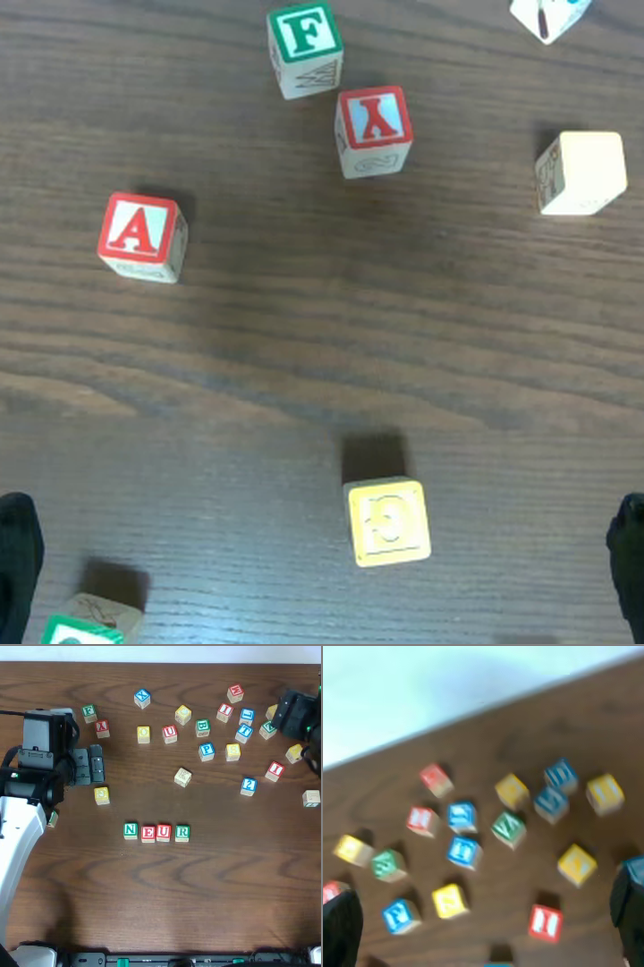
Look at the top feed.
The yellow block @ (387, 524): how far in front of the fingers, along the direction the hand points?
Around 4.0 inches

How much do the fingers need to go left or right to get in line with the yellow block @ (387, 524)?
1.1 inches right

